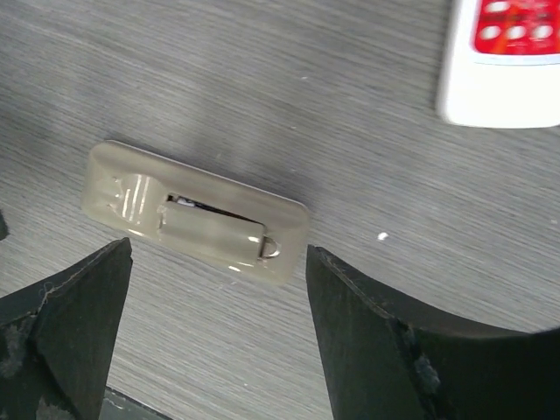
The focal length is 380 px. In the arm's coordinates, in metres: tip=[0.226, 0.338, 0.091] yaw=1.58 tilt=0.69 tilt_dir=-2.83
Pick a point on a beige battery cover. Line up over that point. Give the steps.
Beige battery cover: pixel (228, 223)
Spot straight below the gripper: (242, 221)
Error right in the picture: about -0.007 m
Error up in the picture: about -0.001 m
Picture right, in the arm's axes = (cos(yaw), sin(yaw)) = (cos(1.58), sin(1.58)) = (-0.009, 1.000)
Picture up, in the arm's axes = (-sin(yaw), cos(yaw)) = (-1.000, -0.009)
Move = error right * picture right + error up * picture up = -0.007 * (-0.009, 1.000) + (-0.001) * (-1.000, -0.009) = (0.001, -0.007) m
Target = tip + move = (0.226, 0.338) + (0.001, -0.007) = (0.227, 0.331) m
Distance to move = sqrt(0.001^2 + (-0.007)^2) = 0.007 m
Lined up before moving (within 0.02 m)? 0.007 < 0.02, so yes
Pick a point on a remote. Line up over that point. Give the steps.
Remote: pixel (517, 54)
Spot straight below the gripper: (242, 221)
Error right in the picture: about 0.118 m
Error up in the picture: about 0.080 m
Picture right, in the arm's axes = (cos(yaw), sin(yaw)) = (cos(1.58), sin(1.58)) = (-0.009, 1.000)
Picture up, in the arm's axes = (-sin(yaw), cos(yaw)) = (-1.000, -0.009)
Move = error right * picture right + error up * picture up = 0.118 * (-0.009, 1.000) + 0.080 * (-1.000, -0.009) = (-0.081, 0.117) m
Target = tip + move = (0.226, 0.338) + (-0.081, 0.117) = (0.145, 0.455) m
Distance to move = sqrt((-0.081)^2 + 0.117^2) = 0.142 m
Lined up before moving (within 0.02 m)? 0.142 >= 0.02, so no
